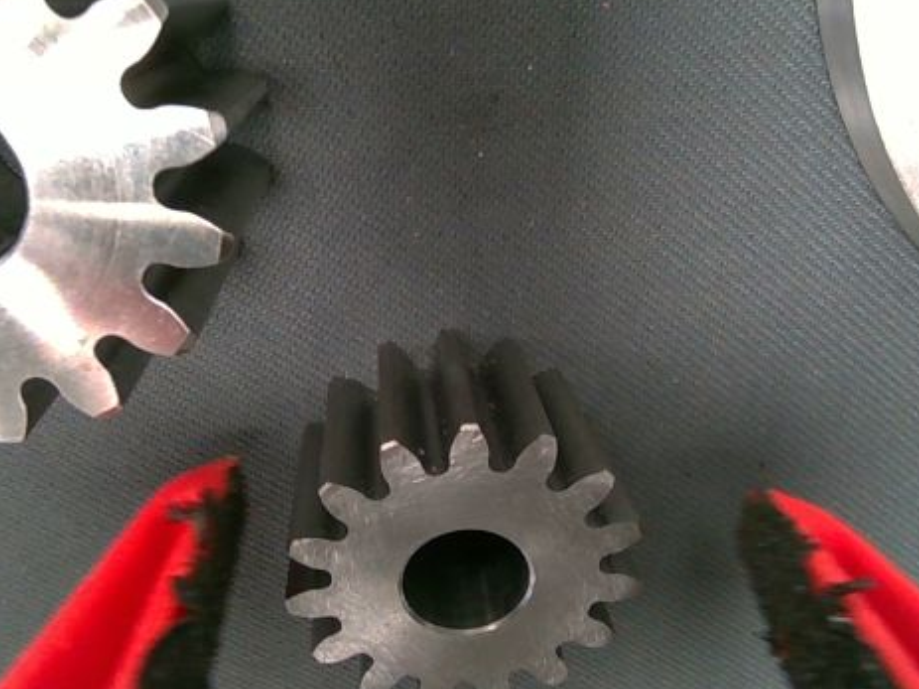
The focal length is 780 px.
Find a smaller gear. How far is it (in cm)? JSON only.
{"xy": [455, 491], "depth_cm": 8.5}
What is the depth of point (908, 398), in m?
0.12
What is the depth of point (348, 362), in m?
0.11
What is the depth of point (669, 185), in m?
0.10
